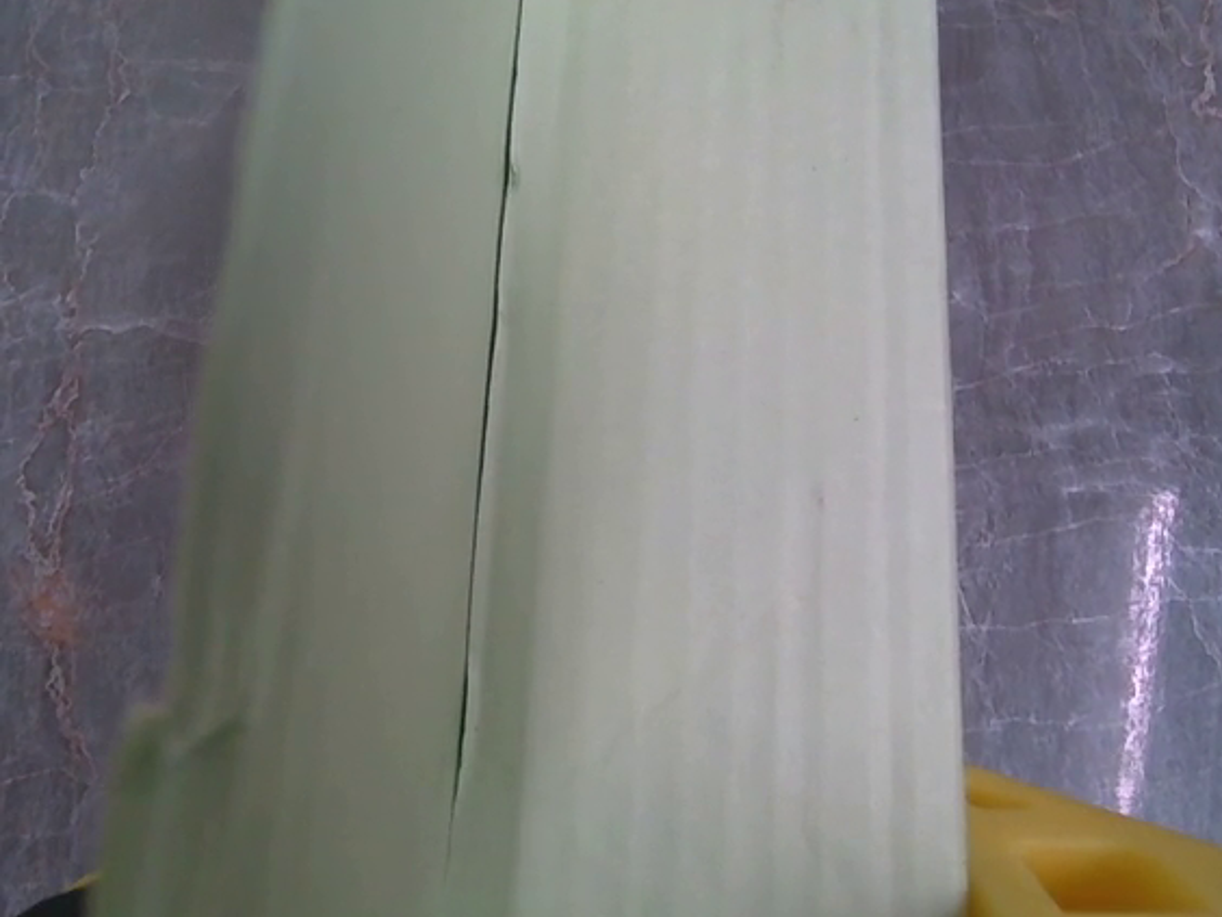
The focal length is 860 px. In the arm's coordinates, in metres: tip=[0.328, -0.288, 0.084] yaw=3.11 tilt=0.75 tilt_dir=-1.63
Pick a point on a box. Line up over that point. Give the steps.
Box: pixel (716, 499)
Spot straight below the gripper: (693, 792)
Gap right in the image ~ 0.001 m
Gap up in the image ~ 0.024 m
Image right, in the arm's axes = (cos(yaw), sin(yaw)) = (cos(3.11), sin(3.11)) = (-1.000, 0.032)
Image up, in the arm's axes = (-sin(yaw), cos(yaw)) = (-0.032, -1.000)
Move = gap right * image right + gap up * image up = 0.001 * (-1.000, 0.032) + 0.024 * (-0.032, -1.000) = (-0.002, -0.024) m
New position = tip + move = (0.328, -0.288) + (-0.002, -0.024) = (0.326, -0.312) m
Distance to move = sqrt((-0.002)**2 + (-0.024)**2) = 0.024 m
Lined up before moving (within 0.02 m)? 0.024 >= 0.02, so no
